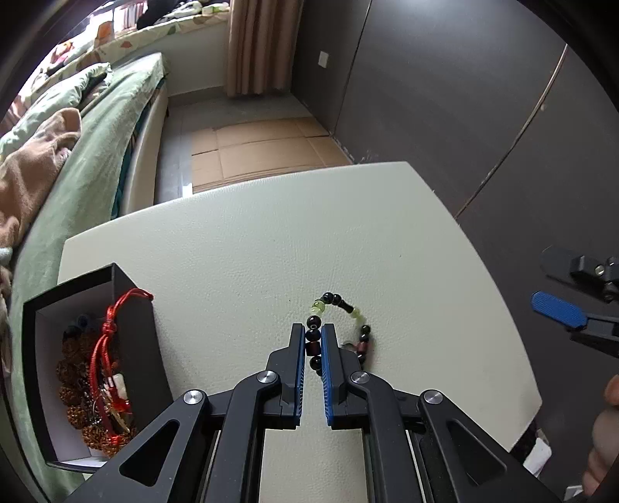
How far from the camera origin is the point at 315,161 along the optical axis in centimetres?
94.3

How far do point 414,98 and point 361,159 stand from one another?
387 mm

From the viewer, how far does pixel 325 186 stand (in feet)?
0.77

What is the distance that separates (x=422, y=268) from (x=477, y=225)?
0.48 meters

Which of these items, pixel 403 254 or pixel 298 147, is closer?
pixel 403 254

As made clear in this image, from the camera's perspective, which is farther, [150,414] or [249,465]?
[150,414]

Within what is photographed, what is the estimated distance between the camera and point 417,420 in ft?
0.20

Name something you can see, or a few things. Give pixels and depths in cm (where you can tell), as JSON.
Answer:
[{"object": "bead bracelet", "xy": [342, 329]}, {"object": "open jewelry box", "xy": [89, 364]}, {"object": "black open box", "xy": [131, 348], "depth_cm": 9.3}, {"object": "table", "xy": [270, 231], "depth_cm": 19.8}]

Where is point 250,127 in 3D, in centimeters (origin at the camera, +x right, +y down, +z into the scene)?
(-30.8, -71.6, 102.6)

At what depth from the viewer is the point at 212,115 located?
106.0 cm

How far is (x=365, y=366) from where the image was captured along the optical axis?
0.16 metres

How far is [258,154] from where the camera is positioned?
92.1cm

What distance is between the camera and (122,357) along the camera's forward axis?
81mm

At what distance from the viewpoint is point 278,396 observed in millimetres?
74

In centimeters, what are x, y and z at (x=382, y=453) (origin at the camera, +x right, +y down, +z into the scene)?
(1.7, 4.5, 4.4)

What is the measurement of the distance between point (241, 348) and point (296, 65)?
1.66 m

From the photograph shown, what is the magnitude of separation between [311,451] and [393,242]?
18.5 cm

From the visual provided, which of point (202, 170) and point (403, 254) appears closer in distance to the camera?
point (403, 254)
